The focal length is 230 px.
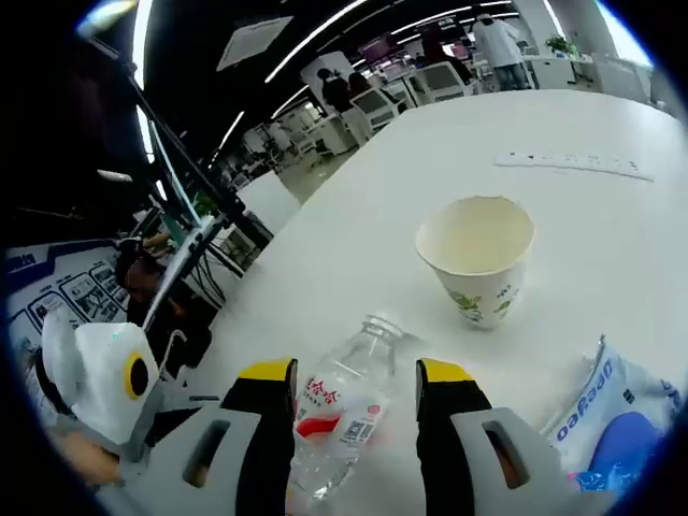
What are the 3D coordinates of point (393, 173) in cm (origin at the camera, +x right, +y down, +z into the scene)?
(7.8, -17.2, 41.9)

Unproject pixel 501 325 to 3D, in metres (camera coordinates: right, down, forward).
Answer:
(0.114, 0.050, 0.144)

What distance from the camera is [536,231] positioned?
0.172 meters

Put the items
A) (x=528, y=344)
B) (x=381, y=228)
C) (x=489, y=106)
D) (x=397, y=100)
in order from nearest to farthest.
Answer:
(x=528, y=344) → (x=381, y=228) → (x=489, y=106) → (x=397, y=100)

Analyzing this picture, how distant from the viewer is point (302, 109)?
4.523 metres

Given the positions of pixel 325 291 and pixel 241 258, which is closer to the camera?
pixel 325 291

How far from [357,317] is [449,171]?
270 mm

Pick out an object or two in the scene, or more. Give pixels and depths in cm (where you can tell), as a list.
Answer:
- water bottle [342, 406]
- paper cup [479, 256]: 14.6 cm
- white counter [323, 280]: 30.5 cm

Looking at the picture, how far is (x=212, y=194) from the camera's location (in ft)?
1.533

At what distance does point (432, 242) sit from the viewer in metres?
0.139

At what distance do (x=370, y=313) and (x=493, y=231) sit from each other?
142 millimetres

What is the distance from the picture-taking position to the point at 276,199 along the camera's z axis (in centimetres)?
187.6

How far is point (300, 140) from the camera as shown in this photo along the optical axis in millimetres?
4438

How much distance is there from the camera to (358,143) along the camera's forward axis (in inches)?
149.03

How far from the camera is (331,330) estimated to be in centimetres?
23.7

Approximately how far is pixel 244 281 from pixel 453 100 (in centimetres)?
91.4

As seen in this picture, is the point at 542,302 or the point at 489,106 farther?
the point at 489,106

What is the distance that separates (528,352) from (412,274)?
14.0 centimetres
